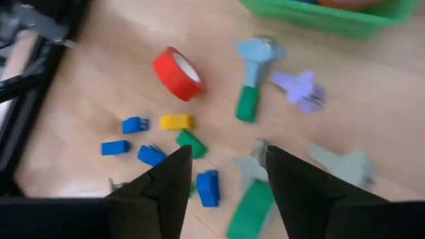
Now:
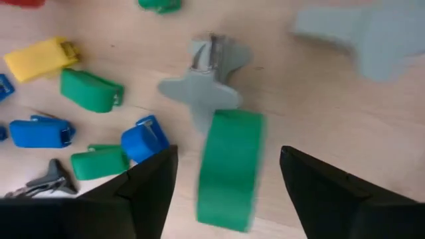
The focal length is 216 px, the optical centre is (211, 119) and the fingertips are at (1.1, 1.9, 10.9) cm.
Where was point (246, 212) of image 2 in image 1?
[255, 234]
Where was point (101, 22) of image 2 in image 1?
[212, 115]
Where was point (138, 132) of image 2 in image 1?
[208, 177]
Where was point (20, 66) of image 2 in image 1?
[165, 122]
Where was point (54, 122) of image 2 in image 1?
[161, 153]
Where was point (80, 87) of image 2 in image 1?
[186, 140]
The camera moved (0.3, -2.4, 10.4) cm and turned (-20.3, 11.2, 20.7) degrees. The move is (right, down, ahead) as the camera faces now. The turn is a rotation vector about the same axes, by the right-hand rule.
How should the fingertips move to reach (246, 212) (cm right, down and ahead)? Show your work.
Match in image 1: (255, 234)
Lens distortion: small
Corrected for the turn = (255, 234) rotated by (20.3, -11.2, -20.7) degrees = (231, 135)
Parallax in y = 135 - 212 = -77 px
Pixels from centre = 135 - 119 = 16 px
Depth = (focal length * move down - pixels from centre * move ahead) / parallax = (216 * (-2.4) - 16 * 10.4) / (-77) = (-518.4 - 166.4) / (-77) = -684.8 / (-77) = 8.9 cm
Right of the camera = (x - centre x) * depth / focal length = (246 - 211) * 8.9 / 216 = 1.4 cm
Down from the camera = (y - centre y) * depth / focal length = (212 - 119) * 8.9 / 216 = 3.8 cm
From the fingertips = (right, down, depth) - fingertips = (1.4, 3.8, 8.9) - (1.1, 1.9, 10.9) = (0.3, 1.9, -2.0) cm
If I closed now, would that point be between the fingertips? maybe
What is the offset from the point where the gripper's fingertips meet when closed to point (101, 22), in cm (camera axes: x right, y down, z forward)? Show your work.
Match in image 1: (212, 115)
Lens distortion: small
Corrected for the turn = (212, 115) rotated by (20.3, -11.2, -20.7) degrees = (152, 43)
Parallax in x = 152 - 101 = 51 px
Pixels from centre = 152 - 211 = -59 px
Depth = (focal length * move right - pixels from centre * move ahead) / parallax = (216 * 0.3 - (-59) * 10.4) / 51 = (64.8 - (-613.6)) / 51 = 678.4 / 51 = 13.3 cm
Right of the camera = (x - centre x) * depth / focal length = (101 - 211) * 13.3 / 216 = -6.8 cm
Down from the camera = (y - centre y) * depth / focal length = (22 - 119) * 13.3 / 216 = -6.0 cm
From the fingertips = (right, down, depth) - fingertips = (-6.8, -6.0, 13.3) - (1.1, 1.9, 10.9) = (-7.9, -7.9, 2.4) cm
If I closed now, would that point be between the fingertips? no
